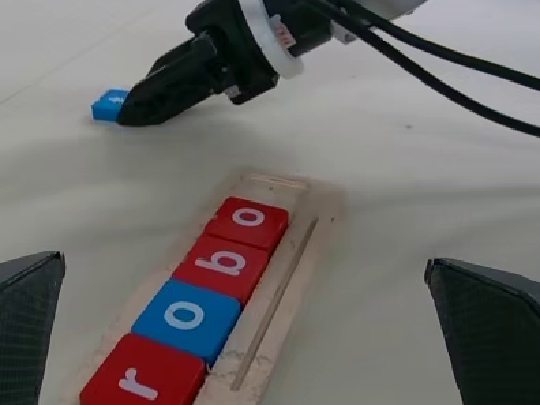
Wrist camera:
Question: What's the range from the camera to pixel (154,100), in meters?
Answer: About 0.315 meters from the camera.

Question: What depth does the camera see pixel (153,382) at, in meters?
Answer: Approximately 0.154 meters.

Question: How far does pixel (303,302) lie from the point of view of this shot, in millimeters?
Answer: I'd estimate 205 millimeters.

